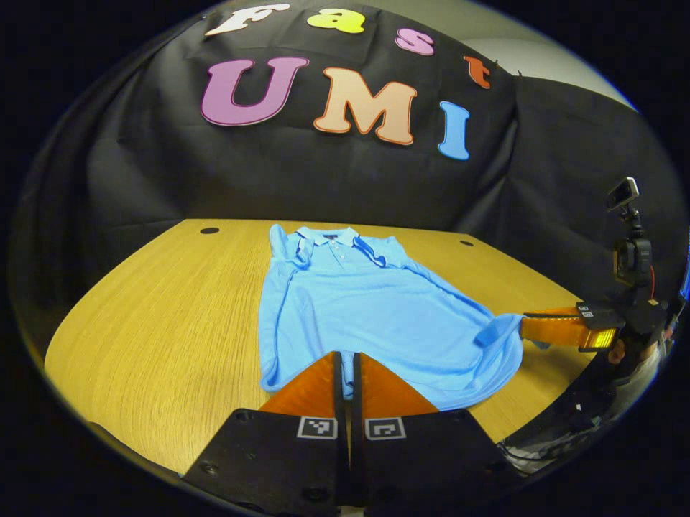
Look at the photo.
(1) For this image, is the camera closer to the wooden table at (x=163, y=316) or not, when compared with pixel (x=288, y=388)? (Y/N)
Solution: N
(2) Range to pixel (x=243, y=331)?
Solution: Along the camera's viewing axis, pixel (x=243, y=331) is 23.3 centimetres out.
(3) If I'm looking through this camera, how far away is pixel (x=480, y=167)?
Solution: Pixel (x=480, y=167) is at a depth of 70.2 centimetres.
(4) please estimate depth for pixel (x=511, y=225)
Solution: The distance between the lens and pixel (x=511, y=225) is 70.7 centimetres.
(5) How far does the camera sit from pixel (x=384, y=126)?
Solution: Pixel (x=384, y=126) lies at roughly 59.0 centimetres from the camera.
